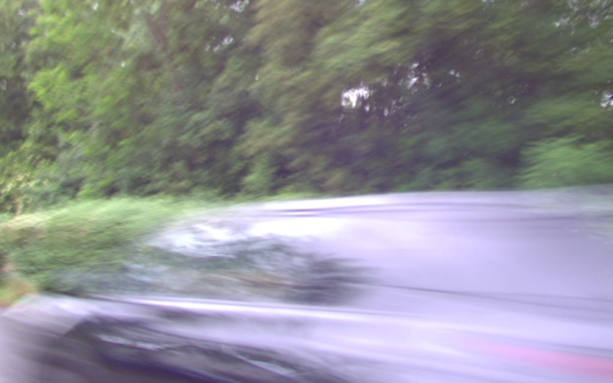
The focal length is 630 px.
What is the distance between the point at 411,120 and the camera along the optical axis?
695 inches

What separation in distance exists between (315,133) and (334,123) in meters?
1.10

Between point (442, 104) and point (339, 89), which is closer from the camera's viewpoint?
point (339, 89)

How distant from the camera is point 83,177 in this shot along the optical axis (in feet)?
86.3

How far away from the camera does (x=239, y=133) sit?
846 inches

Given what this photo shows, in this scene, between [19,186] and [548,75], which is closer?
[548,75]

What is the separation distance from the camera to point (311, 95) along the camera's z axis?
1606 centimetres

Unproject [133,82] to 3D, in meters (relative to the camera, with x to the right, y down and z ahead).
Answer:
(-6.74, -4.18, 25.98)

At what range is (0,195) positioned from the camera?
102 ft

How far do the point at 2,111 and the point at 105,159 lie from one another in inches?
586

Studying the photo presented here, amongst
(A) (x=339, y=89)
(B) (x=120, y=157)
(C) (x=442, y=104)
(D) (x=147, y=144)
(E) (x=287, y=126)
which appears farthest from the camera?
(D) (x=147, y=144)

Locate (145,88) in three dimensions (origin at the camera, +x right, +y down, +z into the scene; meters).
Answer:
(-6.02, -3.77, 24.86)

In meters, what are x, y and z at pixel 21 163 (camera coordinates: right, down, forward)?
(-13.91, -1.32, 32.85)

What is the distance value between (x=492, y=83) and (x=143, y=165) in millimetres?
13115

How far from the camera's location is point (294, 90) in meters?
16.2

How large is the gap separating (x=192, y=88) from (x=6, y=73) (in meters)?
19.1

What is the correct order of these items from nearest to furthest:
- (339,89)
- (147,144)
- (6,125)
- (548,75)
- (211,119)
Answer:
(548,75) → (339,89) → (211,119) → (147,144) → (6,125)

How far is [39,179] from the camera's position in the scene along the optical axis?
27213 mm

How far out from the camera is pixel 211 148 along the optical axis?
20.9 meters

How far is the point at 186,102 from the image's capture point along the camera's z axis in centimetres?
2236

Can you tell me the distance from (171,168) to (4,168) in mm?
13961

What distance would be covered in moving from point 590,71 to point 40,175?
73.4 feet

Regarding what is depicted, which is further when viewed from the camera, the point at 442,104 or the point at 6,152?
the point at 6,152
